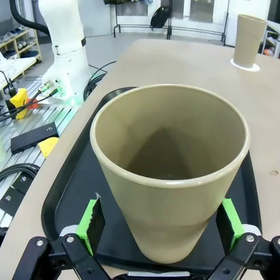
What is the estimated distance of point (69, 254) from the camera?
8.2 cm

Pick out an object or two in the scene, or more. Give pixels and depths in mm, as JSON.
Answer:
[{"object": "cup", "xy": [170, 169], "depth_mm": 170}]

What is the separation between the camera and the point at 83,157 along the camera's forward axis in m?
0.314

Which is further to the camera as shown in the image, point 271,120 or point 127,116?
point 271,120

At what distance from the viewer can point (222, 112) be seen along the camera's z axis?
11.7 centimetres

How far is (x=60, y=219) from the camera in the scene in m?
0.236

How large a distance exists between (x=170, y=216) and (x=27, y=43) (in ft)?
11.656

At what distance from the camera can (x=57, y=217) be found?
238mm

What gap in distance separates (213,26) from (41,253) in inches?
163.16

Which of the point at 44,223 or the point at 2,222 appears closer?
the point at 44,223

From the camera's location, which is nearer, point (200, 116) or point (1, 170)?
point (200, 116)

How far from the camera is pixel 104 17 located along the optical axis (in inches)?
138.12

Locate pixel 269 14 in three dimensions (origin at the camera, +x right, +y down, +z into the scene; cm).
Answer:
(234.0, -237.8, 291.0)

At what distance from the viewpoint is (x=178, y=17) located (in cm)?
337.0

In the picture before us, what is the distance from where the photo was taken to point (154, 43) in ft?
2.335

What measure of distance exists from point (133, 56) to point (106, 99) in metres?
0.269

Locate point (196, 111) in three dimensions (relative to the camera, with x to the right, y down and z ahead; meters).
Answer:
(0.036, -0.018, 0.132)

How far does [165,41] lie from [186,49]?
113 millimetres
